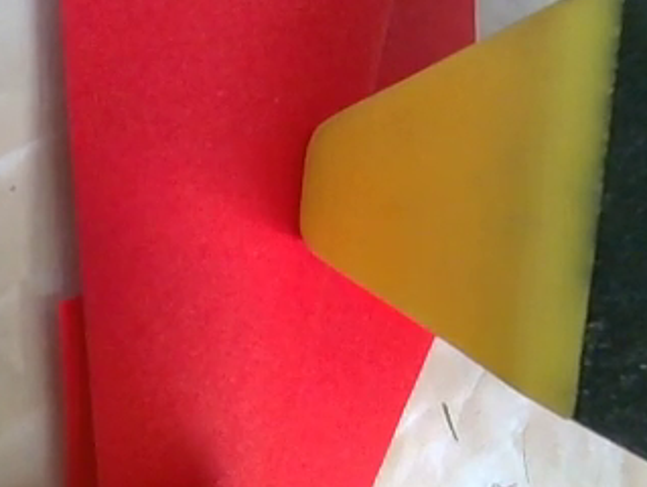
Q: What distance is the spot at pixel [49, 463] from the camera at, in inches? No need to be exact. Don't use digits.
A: Four inches.
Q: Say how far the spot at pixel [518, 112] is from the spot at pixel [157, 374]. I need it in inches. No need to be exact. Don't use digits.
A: Two inches.
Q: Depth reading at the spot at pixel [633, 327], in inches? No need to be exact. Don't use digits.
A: Two inches.
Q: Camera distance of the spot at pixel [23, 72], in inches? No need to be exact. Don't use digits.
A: Three inches.
